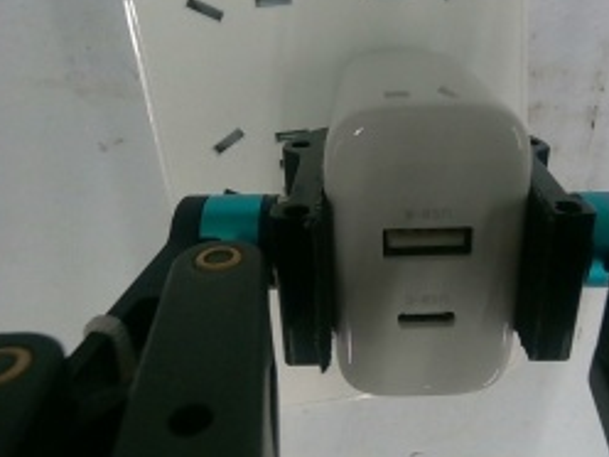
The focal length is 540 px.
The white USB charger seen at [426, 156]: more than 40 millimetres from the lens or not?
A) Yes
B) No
A
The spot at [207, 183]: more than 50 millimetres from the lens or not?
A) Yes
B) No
A
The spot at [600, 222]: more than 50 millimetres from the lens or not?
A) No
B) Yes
B
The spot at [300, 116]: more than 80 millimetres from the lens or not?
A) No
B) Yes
B
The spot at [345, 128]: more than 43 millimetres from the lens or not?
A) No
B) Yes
B
